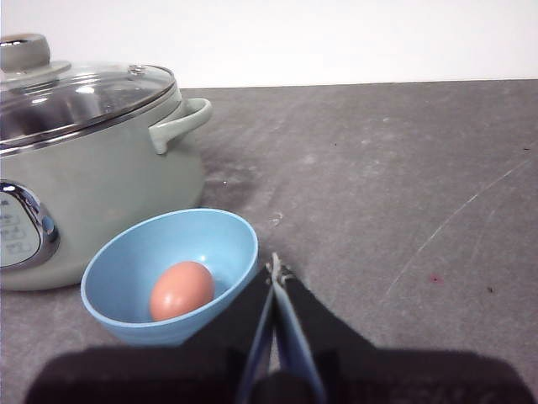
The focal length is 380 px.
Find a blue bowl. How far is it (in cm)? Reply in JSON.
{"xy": [128, 268], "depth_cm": 29.1}
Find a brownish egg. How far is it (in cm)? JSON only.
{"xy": [181, 289], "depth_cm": 26.2}
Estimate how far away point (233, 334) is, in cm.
8.4
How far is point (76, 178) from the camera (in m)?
0.275
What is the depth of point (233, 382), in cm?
6.2
